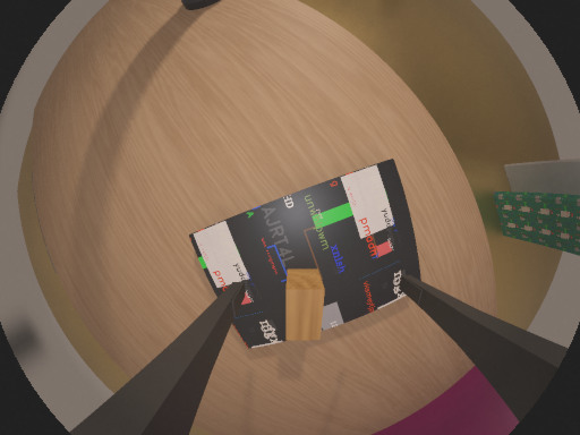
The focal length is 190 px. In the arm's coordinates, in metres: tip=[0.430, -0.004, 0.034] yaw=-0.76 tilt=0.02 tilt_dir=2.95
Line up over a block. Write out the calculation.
Block: at (304, 304)
Going straight down, the gripper lands at: (316, 258)
Offset right in the image: about -0.014 m
Offset up in the image: about -0.023 m
Image right, in the arm's axes = (cos(yaw), sin(yaw)) = (cos(-0.76), sin(-0.76)) = (0.725, -0.689)
Image up, in the arm's axes = (-sin(yaw), cos(yaw)) = (0.689, 0.725)
Move = offset right * image right + offset up * image up = -0.014 * (0.725, -0.689) + (-0.023) * (0.689, 0.725) = (-0.026, -0.007) m
Goal = tip + move = (0.430, -0.004) + (-0.026, -0.007) = (0.404, -0.011) m
Distance to move = sqrt((-0.026)^2 + (-0.007)^2) = 0.027 m
Lined up to begin with (within 0.02 m)? 0.027 >= 0.02, so no
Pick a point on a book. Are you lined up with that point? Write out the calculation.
Book: at (321, 237)
Going straight down, the gripper lands at: (316, 258)
Offset right in the image: about 0.003 m
Offset up in the image: about 0.020 m
Image right, in the arm's axes = (cos(yaw), sin(yaw)) = (cos(-0.76), sin(-0.76)) = (0.725, -0.689)
Image up, in the arm's axes = (-sin(yaw), cos(yaw)) = (0.689, 0.725)
Move = offset right * image right + offset up * image up = 0.003 * (0.725, -0.689) + 0.020 * (0.689, 0.725) = (0.016, 0.012) m
Goal = tip + move = (0.430, -0.004) + (0.016, 0.012) = (0.446, 0.008) m
Distance to move = sqrt(0.016^2 + 0.012^2) = 0.02000 m
Lined up (within 0.02 m)? 0.02000 >= 0.02, so no
